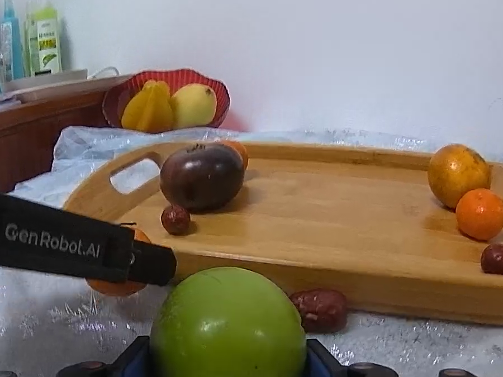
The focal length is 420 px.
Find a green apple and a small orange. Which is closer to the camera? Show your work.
Green apple: pixel (228, 348), depth ≈ 11.0 cm
Small orange: pixel (479, 209), depth ≈ 23.5 cm
Depths: 11.0 < 23.5
Closer to the camera: green apple
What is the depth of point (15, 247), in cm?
10.1
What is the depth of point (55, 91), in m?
0.592
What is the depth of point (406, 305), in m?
0.191
